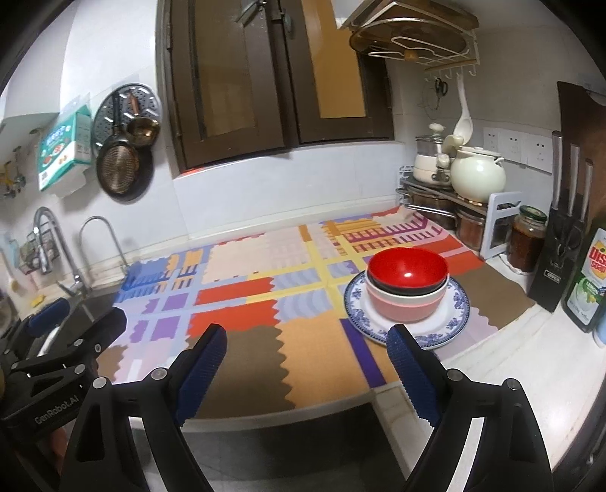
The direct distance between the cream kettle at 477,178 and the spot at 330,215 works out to 18 in.
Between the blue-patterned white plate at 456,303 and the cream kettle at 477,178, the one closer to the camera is the blue-patterned white plate.
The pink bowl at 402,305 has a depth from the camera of 11 in.
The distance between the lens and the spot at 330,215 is 29 in.
